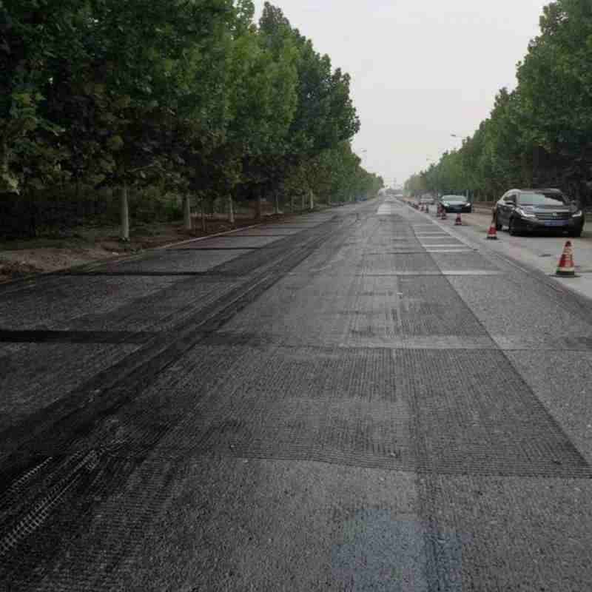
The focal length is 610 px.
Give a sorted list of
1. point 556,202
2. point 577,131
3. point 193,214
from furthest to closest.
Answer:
point 193,214 > point 577,131 > point 556,202

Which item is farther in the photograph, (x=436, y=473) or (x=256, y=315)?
(x=256, y=315)

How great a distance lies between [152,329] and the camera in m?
6.79

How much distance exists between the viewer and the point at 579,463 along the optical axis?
10.9ft

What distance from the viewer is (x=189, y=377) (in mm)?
4980

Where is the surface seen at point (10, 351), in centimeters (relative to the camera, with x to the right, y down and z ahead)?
(-280, 54, 595)

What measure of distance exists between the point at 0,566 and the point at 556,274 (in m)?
10.4

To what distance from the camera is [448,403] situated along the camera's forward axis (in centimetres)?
426

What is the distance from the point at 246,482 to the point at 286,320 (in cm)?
419

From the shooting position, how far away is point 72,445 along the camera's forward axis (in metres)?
3.63

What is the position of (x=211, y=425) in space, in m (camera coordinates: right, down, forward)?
(-0.55, 0.84, 3.93)

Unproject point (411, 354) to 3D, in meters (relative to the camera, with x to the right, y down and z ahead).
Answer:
(1.08, 0.54, 5.63)

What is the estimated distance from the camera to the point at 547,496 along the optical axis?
2.97 metres

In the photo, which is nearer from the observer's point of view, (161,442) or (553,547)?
(553,547)

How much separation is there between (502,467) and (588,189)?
3903 cm

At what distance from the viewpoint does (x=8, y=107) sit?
9781 millimetres

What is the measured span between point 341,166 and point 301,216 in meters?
26.3

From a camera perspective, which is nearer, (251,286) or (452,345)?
(452,345)

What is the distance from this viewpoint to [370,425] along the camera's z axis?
12.8 feet

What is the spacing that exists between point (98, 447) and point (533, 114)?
33118 millimetres

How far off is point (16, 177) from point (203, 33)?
5.21 metres

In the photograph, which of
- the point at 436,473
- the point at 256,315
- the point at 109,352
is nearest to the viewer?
the point at 436,473

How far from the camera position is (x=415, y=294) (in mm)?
9016
